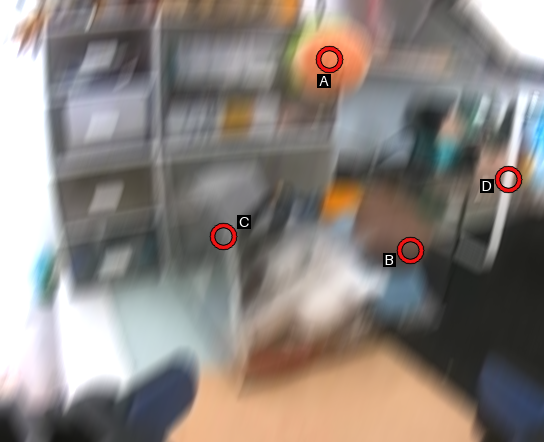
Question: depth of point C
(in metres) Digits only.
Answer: 0.184

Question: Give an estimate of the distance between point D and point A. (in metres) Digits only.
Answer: 0.163

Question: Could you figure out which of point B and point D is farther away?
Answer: point D

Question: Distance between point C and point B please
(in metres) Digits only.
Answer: 0.112

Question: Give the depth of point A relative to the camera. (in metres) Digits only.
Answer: 0.293

